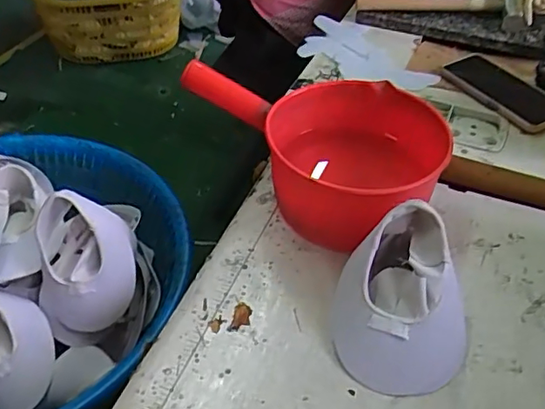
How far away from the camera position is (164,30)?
234.3cm

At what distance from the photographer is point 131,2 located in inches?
84.62

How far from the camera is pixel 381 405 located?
0.473 meters

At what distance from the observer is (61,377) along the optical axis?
2.095 feet

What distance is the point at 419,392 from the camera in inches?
18.84

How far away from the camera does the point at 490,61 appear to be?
833 mm

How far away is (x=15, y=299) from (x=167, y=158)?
1204mm

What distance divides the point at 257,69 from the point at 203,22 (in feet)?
4.522

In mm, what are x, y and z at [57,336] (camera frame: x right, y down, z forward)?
(-255, 156, 668)

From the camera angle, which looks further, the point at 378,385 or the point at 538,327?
the point at 538,327

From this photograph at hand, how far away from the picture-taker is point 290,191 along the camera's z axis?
567 mm

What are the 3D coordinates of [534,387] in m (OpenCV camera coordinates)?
(0.224, 0.157, 0.484)

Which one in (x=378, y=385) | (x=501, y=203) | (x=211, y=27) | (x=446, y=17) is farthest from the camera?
(x=211, y=27)

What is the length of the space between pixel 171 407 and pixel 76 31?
2.069 meters

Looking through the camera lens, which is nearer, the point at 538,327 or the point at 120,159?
the point at 538,327

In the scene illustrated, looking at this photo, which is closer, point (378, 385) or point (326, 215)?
point (378, 385)

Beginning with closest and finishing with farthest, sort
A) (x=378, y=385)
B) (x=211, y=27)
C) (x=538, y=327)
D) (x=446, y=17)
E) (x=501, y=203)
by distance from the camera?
(x=378, y=385), (x=538, y=327), (x=501, y=203), (x=446, y=17), (x=211, y=27)

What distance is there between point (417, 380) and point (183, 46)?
7.584ft

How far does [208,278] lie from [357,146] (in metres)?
0.240

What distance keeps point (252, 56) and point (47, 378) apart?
895mm

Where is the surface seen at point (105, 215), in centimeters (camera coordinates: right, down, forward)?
(-19.5, 1.3, 66.1)

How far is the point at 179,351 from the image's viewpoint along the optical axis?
0.505 metres

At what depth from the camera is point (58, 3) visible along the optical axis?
2.143 meters
